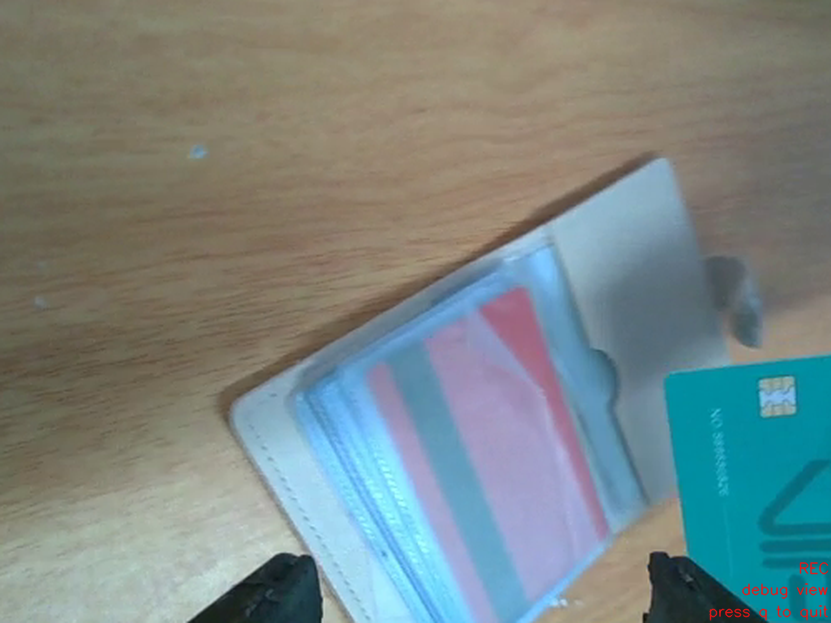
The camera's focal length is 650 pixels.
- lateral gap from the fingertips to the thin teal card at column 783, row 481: right by 3.1 inches
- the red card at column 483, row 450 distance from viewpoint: 7.0 inches
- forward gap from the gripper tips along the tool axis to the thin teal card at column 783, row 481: 2.7 inches
